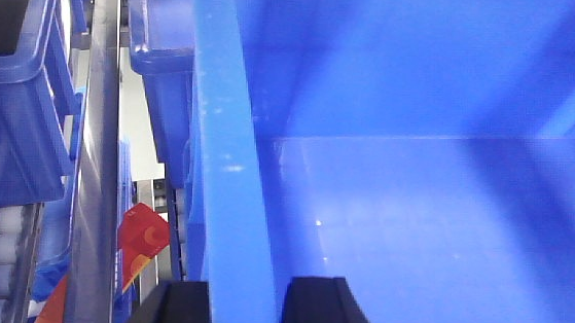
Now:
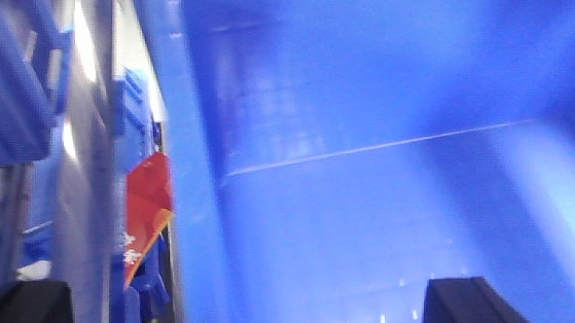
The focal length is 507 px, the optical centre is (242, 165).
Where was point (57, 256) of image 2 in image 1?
[75, 269]
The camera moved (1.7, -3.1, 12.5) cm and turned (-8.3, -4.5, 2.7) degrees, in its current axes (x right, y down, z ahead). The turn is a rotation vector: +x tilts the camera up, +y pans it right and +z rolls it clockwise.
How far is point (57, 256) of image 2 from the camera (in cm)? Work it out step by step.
In image 1: (75, 269)
Lens distortion: small
Corrected for the turn = (75, 269) rotated by (8.3, 4.5, -2.7) degrees = (124, 199)
Shift in x = 124 − 57 = 67 px
Pixels from centre = 124 − 242 = -118 px
Depth = (focal length × move right − pixels from centre × move ahead) ÷ shift = (507 × 1.7 − (-118) × 12.5) ÷ 67 = (861.9 − (-1475)) ÷ 67 = 2336.9 ÷ 67 = 34.9 cm
